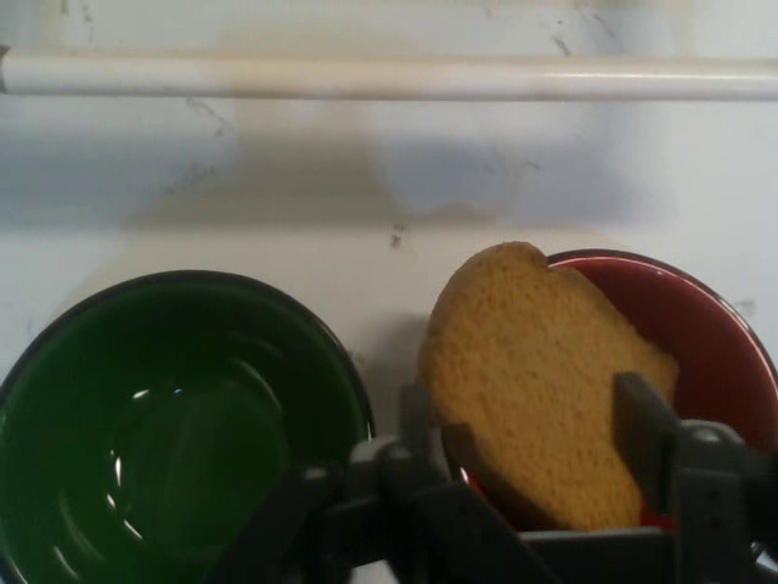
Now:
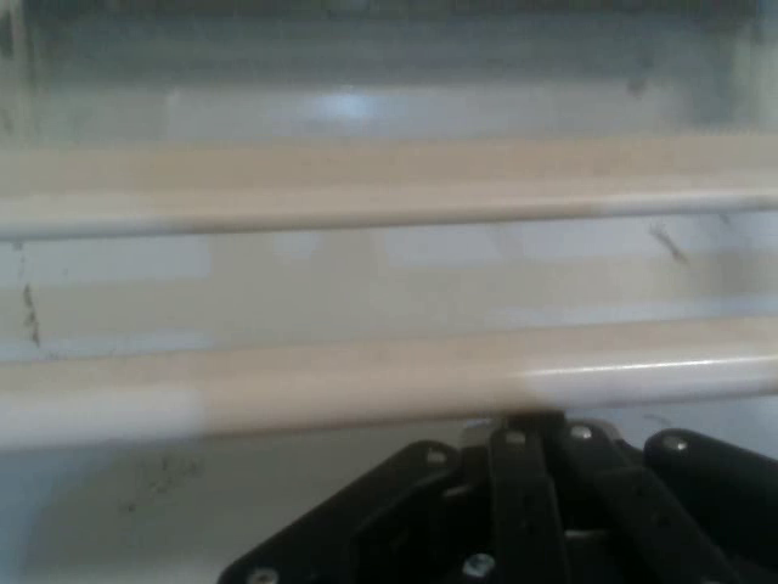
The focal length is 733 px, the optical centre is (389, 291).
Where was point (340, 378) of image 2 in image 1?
[294, 65]
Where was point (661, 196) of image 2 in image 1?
out of view
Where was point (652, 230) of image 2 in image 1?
[553, 37]
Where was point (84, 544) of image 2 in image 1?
[142, 210]
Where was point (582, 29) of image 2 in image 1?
out of view
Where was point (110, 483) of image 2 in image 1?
[157, 176]
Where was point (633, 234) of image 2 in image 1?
[538, 38]
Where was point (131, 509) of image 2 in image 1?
[172, 192]
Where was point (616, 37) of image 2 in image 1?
out of view
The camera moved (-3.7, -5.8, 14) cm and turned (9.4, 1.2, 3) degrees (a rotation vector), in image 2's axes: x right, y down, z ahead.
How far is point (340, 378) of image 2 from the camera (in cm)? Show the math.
In image 1: (294, 65)
Lens distortion: small
Corrected for the turn = (294, 65) rotated by (-9.4, -1.2, -3) degrees = (274, 196)
Disparity in y = 196 - 378 = -182 px
Pixels from centre = 196 - 291 = -95 px
Depth = (focal length * move down - pixels from centre * move ahead) / disparity = (733 * (-5.8) - (-95) * 14) / (-182) = (-4251.4 - (-1330)) / (-182) = -2921.4 / (-182) = 16.1 cm
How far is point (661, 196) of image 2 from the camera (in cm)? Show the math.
In image 1: out of view, so can't triangulate
Depth ~ 15.3 cm
